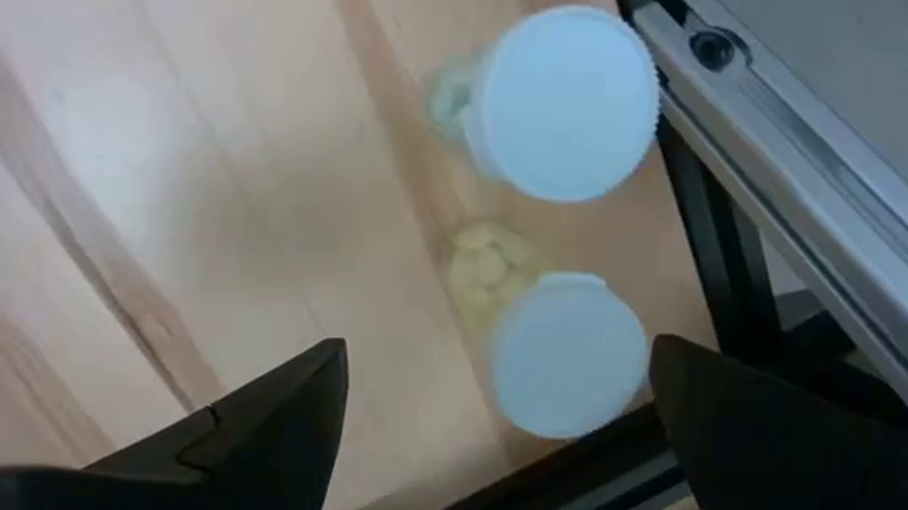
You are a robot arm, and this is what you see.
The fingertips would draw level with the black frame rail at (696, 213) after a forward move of 5 centimetres.
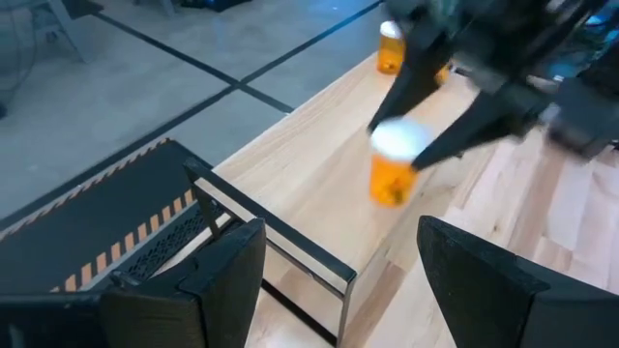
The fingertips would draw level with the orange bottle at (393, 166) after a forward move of 13 centimetres.
